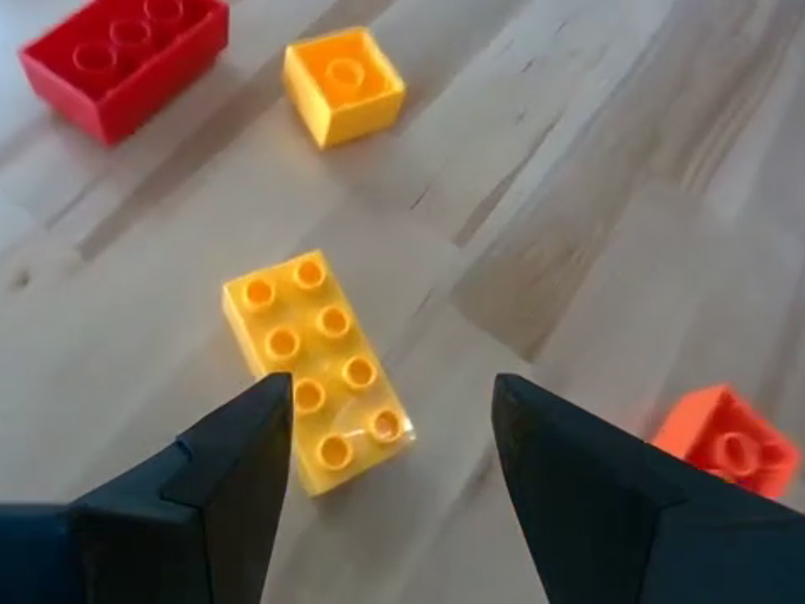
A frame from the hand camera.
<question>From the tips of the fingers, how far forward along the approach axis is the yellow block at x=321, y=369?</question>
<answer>Approx. 1.6 inches</answer>
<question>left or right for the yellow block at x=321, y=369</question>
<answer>Left</answer>
